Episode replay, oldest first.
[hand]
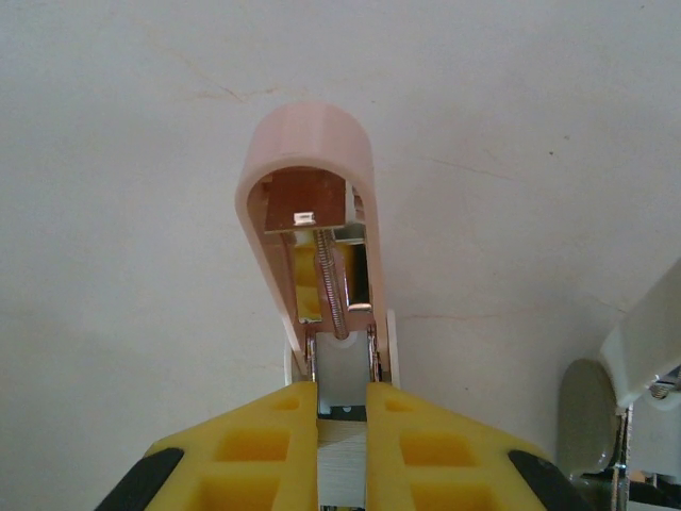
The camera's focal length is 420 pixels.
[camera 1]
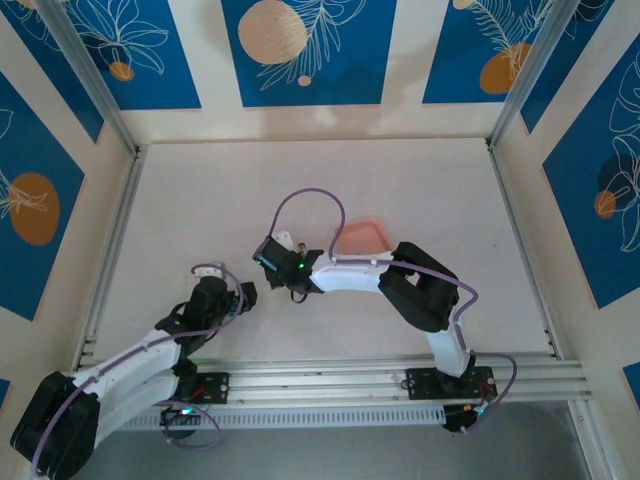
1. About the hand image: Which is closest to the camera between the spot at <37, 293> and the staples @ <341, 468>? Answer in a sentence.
The nearer to the camera, of the spot at <37, 293> and the staples @ <341, 468>, is the staples @ <341, 468>.
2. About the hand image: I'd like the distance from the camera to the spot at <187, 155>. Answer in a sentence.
The camera sees the spot at <187, 155> at a depth of 13.9 centimetres.
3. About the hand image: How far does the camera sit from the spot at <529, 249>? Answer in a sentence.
The spot at <529, 249> is at a depth of 12.1 centimetres.
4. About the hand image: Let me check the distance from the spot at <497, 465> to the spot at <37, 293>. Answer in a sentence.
The spot at <37, 293> lies at a distance from the spot at <497, 465> of about 14.6 centimetres.
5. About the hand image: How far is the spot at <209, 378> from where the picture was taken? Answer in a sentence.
Looking through the camera, the spot at <209, 378> is about 12.5 centimetres away.
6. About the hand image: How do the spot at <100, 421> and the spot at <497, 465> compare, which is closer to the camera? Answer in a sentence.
Of the spot at <100, 421> and the spot at <497, 465>, the lower depth value goes to the spot at <497, 465>.
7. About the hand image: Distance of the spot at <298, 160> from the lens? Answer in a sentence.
The depth of the spot at <298, 160> is 6.2 centimetres.
